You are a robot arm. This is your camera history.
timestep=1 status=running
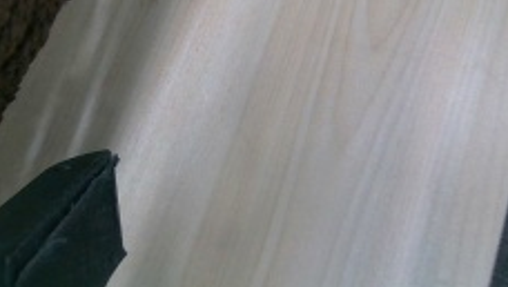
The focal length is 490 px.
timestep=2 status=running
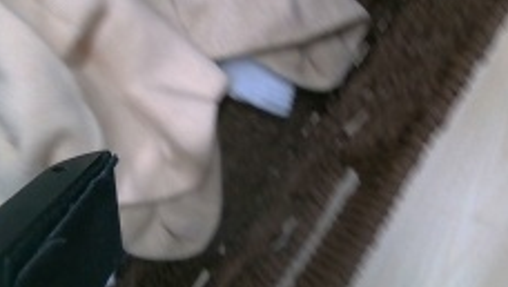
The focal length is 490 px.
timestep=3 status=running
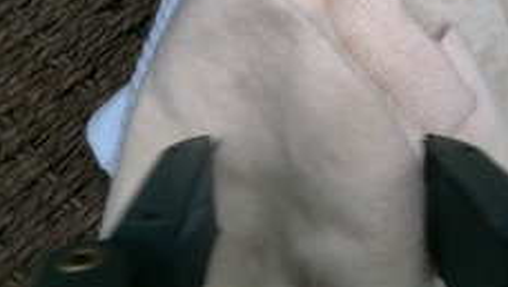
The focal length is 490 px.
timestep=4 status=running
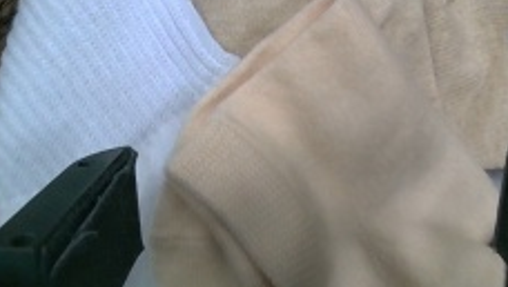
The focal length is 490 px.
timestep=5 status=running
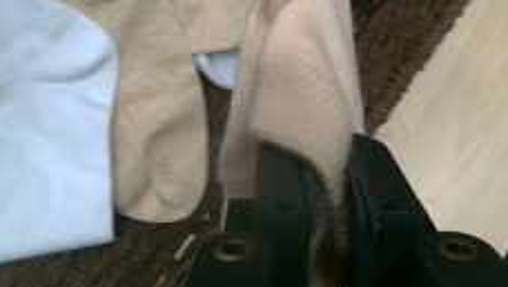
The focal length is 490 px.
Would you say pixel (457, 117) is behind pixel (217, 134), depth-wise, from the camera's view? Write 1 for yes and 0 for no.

1

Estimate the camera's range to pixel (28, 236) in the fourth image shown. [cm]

6.7 cm

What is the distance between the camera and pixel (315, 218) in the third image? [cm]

9.0 cm

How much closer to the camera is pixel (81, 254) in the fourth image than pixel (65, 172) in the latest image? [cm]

16.8 cm

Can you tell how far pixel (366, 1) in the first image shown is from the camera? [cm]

17.9 cm

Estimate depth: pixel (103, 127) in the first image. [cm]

15.4 cm

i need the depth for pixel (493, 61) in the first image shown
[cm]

18.7 cm

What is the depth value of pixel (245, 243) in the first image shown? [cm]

15.8 cm

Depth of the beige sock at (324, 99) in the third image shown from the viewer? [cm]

8.8 cm

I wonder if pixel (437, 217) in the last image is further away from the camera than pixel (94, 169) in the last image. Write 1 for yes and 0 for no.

1

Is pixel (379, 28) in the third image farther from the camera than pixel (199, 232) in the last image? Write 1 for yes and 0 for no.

0

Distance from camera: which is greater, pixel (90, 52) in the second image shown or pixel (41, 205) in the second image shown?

pixel (90, 52) in the second image shown

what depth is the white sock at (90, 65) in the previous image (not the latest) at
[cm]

12.0 cm

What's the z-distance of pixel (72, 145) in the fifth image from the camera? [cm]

24.4 cm

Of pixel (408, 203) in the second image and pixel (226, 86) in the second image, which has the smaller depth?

pixel (226, 86) in the second image

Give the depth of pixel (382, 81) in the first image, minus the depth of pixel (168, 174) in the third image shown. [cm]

9.0 cm

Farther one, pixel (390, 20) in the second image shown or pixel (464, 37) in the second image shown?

pixel (390, 20) in the second image shown

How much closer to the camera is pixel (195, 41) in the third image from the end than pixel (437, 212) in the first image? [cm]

6.3 cm

